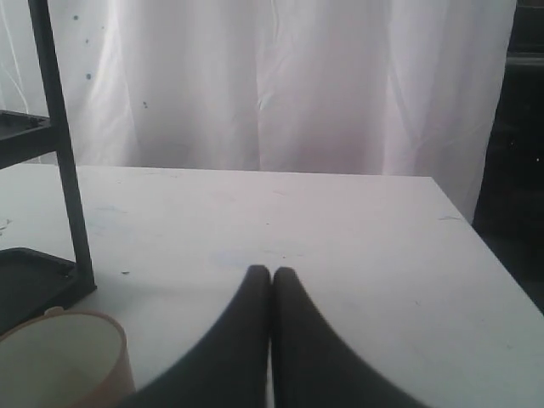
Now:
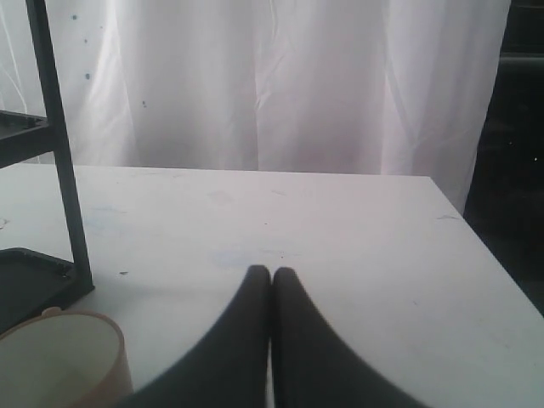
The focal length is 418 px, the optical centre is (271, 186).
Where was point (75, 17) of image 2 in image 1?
[76, 17]
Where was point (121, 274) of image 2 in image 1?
[122, 273]
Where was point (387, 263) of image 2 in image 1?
[389, 264]
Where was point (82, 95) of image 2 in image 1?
[83, 95]
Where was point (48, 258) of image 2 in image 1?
[50, 258]
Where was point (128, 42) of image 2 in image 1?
[130, 42]
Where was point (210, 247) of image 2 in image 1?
[212, 247]
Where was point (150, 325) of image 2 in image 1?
[152, 325]
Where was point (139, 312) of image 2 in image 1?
[141, 312]
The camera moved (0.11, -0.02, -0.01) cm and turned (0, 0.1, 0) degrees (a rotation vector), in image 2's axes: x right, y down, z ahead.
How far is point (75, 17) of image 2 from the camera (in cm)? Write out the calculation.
Same point in image 1: (76, 17)
Lens distortion: small
Without the rotation = (76, 17) rotated by (0, -0.1, 0) degrees = (75, 17)
Parallax in x = 75 - 75 = 0 px, too small to triangulate
Depth ~ 75.4 cm
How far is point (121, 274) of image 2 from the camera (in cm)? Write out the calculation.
Same point in image 1: (122, 273)
Lens distortion: small
Without the rotation = (122, 273) rotated by (0, -0.1, 0) degrees = (121, 273)
Parallax in y = 273 - 274 = -1 px, too small to triangulate
Depth ~ 46.7 cm
